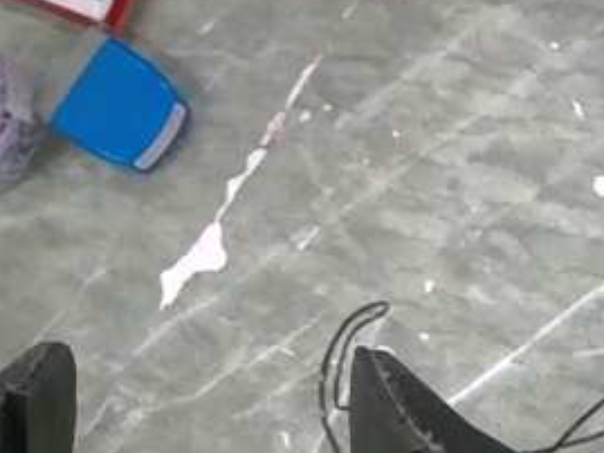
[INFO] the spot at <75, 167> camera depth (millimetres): 400
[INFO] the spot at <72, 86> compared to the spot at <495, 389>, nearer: spot at <495, 389>
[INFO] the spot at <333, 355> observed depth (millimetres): 351
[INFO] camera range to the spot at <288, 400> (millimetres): 352
